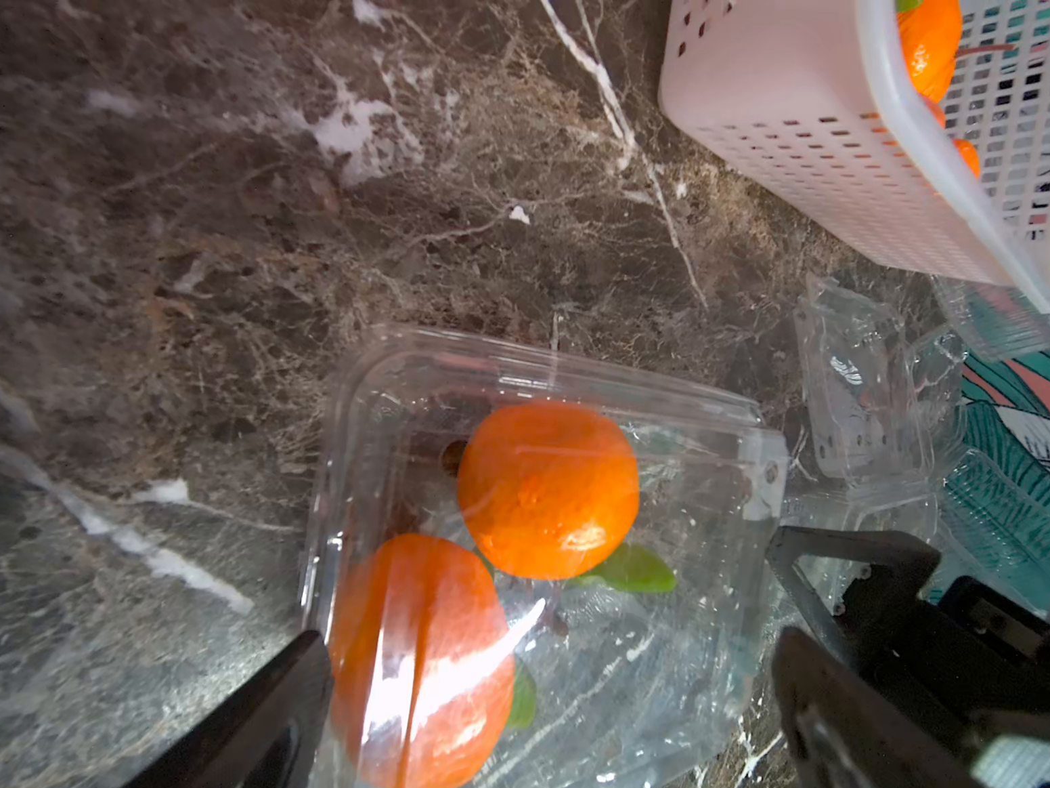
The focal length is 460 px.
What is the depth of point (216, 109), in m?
0.124
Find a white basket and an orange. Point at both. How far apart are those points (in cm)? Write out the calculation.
White basket: at (785, 80), depth ≈ 15.5 cm
Orange: at (546, 469), depth ≈ 14.3 cm
Gap across the image ≈ 14.7 cm
Depth gap = 15.5 - 14.3 = 1.2 cm
Distance = √(gap across the image² + depth gap²) = √(14.7² + 1.2²) = 14.7 cm
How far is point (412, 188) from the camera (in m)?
0.156
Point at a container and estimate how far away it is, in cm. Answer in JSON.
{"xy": [636, 658], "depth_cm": 25.4}
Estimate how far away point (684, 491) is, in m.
0.262
